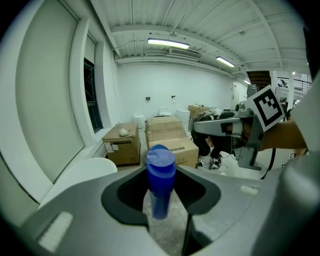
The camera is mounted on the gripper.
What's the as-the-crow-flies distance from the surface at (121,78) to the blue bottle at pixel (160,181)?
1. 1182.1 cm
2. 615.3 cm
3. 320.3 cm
3.
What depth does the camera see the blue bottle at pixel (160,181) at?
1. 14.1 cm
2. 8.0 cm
2.
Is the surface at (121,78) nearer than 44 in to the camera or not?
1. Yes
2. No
2.
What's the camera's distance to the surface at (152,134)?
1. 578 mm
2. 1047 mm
2.
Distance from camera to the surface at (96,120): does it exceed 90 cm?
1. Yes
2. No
1.
